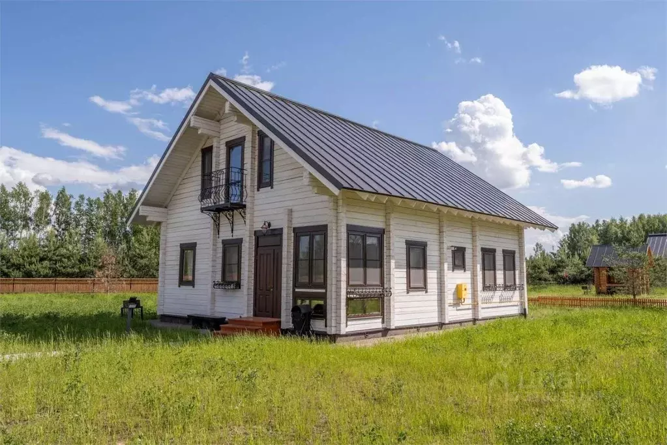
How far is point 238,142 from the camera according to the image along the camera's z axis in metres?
15.9

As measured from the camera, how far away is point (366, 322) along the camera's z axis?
12805mm

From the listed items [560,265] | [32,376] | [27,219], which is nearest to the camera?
[32,376]

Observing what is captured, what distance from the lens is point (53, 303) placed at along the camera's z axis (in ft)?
83.7

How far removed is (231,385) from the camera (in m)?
7.20

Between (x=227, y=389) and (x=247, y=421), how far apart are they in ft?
3.78

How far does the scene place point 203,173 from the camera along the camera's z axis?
57.1 feet

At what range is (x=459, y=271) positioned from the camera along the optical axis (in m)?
16.3

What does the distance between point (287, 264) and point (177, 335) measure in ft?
11.4

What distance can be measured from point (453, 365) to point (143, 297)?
2639 cm

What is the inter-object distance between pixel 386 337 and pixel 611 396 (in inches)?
274

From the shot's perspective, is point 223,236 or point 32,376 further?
point 223,236

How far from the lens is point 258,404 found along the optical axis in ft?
21.0

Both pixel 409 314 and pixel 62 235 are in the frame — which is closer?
pixel 409 314

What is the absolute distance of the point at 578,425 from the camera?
18.3 ft

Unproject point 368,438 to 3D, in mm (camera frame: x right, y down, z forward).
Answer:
(363, 2272, 5102)

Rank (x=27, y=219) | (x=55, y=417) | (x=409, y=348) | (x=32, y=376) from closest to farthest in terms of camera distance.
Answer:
(x=55, y=417) < (x=32, y=376) < (x=409, y=348) < (x=27, y=219)

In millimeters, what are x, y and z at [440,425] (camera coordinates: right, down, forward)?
(1257, 2387, 5703)

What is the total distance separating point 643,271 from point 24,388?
31050 mm

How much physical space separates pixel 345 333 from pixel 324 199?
137 inches

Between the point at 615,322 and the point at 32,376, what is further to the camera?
the point at 615,322

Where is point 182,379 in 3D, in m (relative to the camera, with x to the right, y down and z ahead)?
(-2.35, 2.44, 7.54)

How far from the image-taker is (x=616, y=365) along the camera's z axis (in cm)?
887
